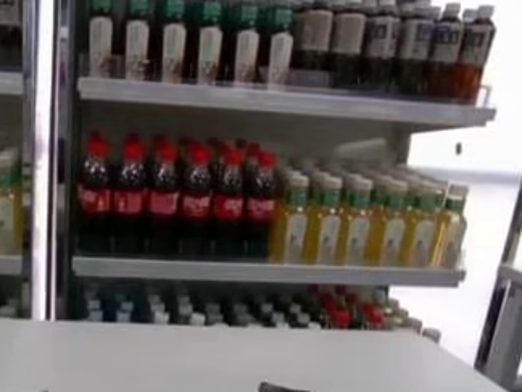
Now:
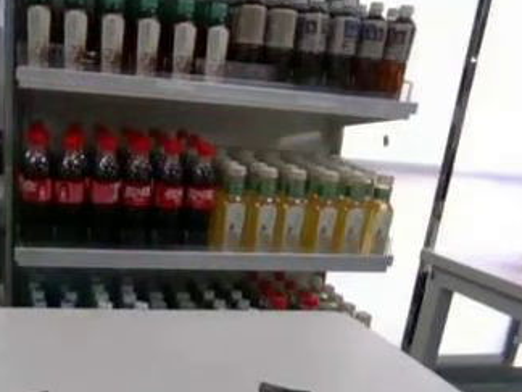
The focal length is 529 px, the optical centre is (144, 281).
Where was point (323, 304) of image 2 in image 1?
[387, 319]
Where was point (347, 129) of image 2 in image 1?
[415, 137]
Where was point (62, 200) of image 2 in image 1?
[120, 210]
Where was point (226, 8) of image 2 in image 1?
[290, 15]
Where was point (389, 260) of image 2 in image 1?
[461, 275]
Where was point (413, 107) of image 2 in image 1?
[490, 113]
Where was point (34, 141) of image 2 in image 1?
[95, 151]
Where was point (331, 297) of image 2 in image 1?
[395, 312]
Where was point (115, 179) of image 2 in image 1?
[173, 189]
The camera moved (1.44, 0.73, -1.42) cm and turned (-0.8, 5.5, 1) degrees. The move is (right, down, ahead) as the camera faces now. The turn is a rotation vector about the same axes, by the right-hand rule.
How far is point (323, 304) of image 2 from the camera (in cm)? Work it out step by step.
In image 1: (387, 319)
Lens distortion: small
Without the rotation = (387, 319) rotated by (0.8, -5.5, -1) degrees = (328, 307)
Disparity in x = 328 - 323 = 5 px, too small to triangulate
Depth ~ 131.1 cm
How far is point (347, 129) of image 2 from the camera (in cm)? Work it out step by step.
In image 1: (415, 137)
Lens distortion: small
Without the rotation = (415, 137) rotated by (0.8, -5.5, -1) degrees = (352, 131)
Disparity in x = 352 - 347 = 5 px, too small to triangulate
Depth ~ 153.6 cm
